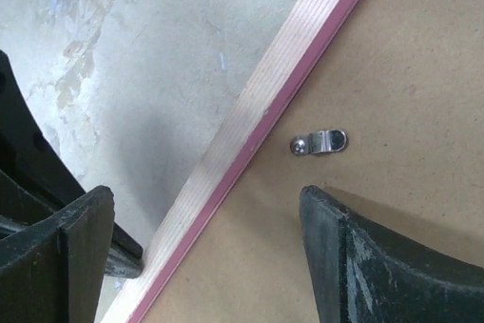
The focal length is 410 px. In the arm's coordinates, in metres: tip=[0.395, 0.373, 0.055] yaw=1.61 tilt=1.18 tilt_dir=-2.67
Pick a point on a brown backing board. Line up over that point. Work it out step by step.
Brown backing board: pixel (456, 80)
Where the gripper would land: (268, 193)
Gap right in the picture ≈ 0.073 m
Gap up in the picture ≈ 0.035 m
Picture right, in the arm's axes = (cos(yaw), sin(yaw)) = (cos(1.61), sin(1.61)) = (-0.039, 0.999)
Picture up, in the arm's axes = (-sin(yaw), cos(yaw)) = (-0.999, -0.039)
Move = gap right × picture right + gap up × picture up = 0.073 × (-0.039, 0.999) + 0.035 × (-0.999, -0.039) = (-0.038, 0.072) m
Target = tip + move = (0.395, 0.373) + (-0.038, 0.072) = (0.357, 0.445) m
Distance to move = √((-0.038)² + 0.072²) = 0.081 m
Already lined up (within 0.02 m)? 0.081 ≥ 0.02, so no
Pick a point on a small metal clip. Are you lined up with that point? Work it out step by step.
Small metal clip: pixel (322, 142)
Where the gripper would land: (268, 193)
Gap right in the picture ≈ 0.029 m
Gap up in the picture ≈ 0.019 m
Picture right, in the arm's axes = (cos(yaw), sin(yaw)) = (cos(1.61), sin(1.61)) = (-0.039, 0.999)
Picture up, in the arm's axes = (-sin(yaw), cos(yaw)) = (-0.999, -0.039)
Move = gap right × picture right + gap up × picture up = 0.029 × (-0.039, 0.999) + 0.019 × (-0.999, -0.039) = (-0.020, 0.028) m
Target = tip + move = (0.395, 0.373) + (-0.020, 0.028) = (0.375, 0.401) m
Distance to move = √((-0.020)² + 0.028²) = 0.034 m
Lined up (within 0.02 m)? 0.034 ≥ 0.02, so no
